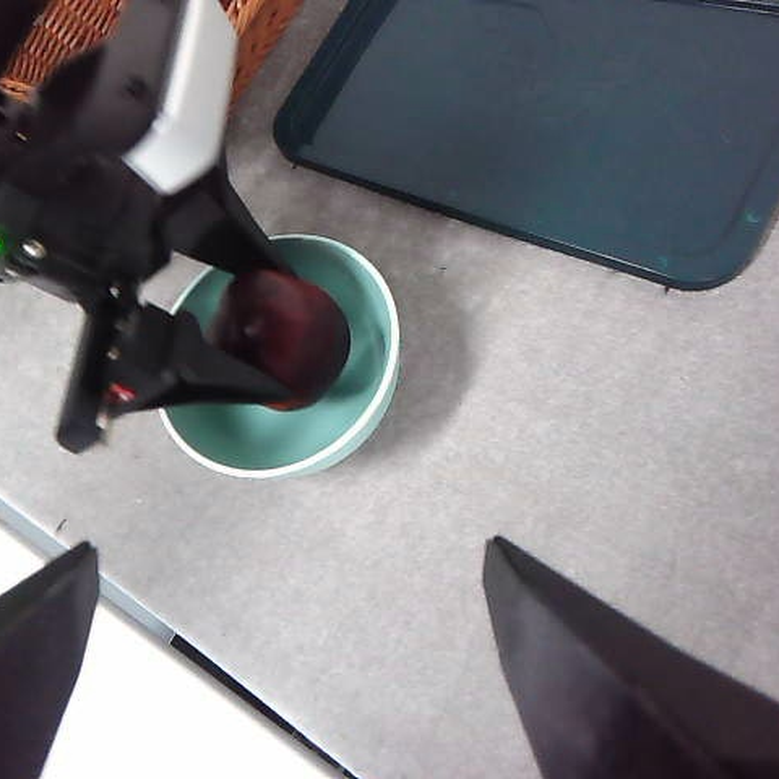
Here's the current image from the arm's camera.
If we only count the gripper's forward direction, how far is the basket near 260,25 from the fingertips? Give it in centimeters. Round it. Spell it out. Thirty-nine centimetres.
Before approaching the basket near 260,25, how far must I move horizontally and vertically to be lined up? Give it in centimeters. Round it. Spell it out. Two centimetres left and twelve centimetres up.
